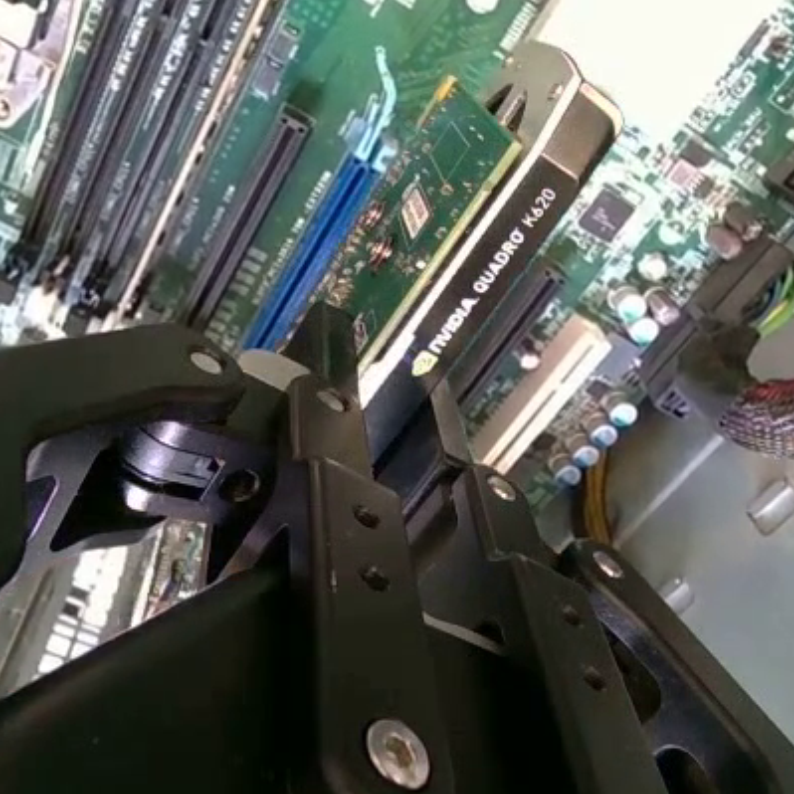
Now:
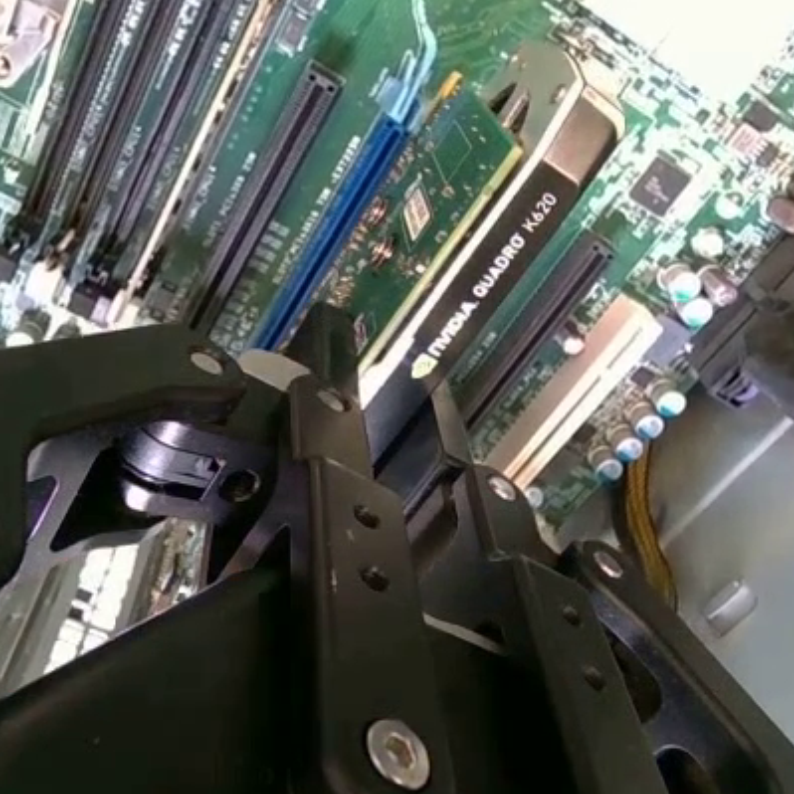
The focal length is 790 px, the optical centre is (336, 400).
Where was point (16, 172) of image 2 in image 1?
[16, 203]
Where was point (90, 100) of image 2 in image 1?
[83, 139]
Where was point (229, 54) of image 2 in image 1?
[210, 99]
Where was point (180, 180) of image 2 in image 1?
[165, 211]
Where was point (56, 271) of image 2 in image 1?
[52, 294]
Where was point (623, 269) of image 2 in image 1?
[576, 291]
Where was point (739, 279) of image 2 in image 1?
[683, 300]
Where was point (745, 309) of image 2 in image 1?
[686, 328]
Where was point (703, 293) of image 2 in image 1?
[649, 313]
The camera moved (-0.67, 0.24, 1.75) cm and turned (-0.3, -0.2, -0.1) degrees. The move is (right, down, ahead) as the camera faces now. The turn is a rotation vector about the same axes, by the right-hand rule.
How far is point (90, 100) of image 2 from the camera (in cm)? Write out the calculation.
Match in image 1: (83, 139)
Lens distortion: small
With the camera's turn undone = (83, 139) rotated by (0.3, 0.2, 0.1) degrees = (86, 134)
Disparity in y = 134 - 100 = 34 px
Pixels from centre = 134 - 400 = -266 px
Depth = (focal length * move down - pixels from centre * move ahead) / disparity = (790 * 0.24 - (-266) * 1.75) / 34 = (189.6 - (-465.5)) / 34 = 655.1 / 34 = 19.3 cm
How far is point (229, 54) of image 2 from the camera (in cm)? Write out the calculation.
Match in image 1: (210, 99)
Lens distortion: small
With the camera's turn undone = (210, 99) rotated by (0.3, 0.2, 0.1) degrees = (213, 94)
Disparity in y = 94 - 54 = 40 px
Pixels from centre = 94 - 400 = -306 px
Depth = (focal length * move down - pixels from centre * move ahead) / disparity = (790 * 0.24 - (-306) * 1.75) / 40 = (189.6 - (-535.5)) / 40 = 725.1 / 40 = 18.1 cm
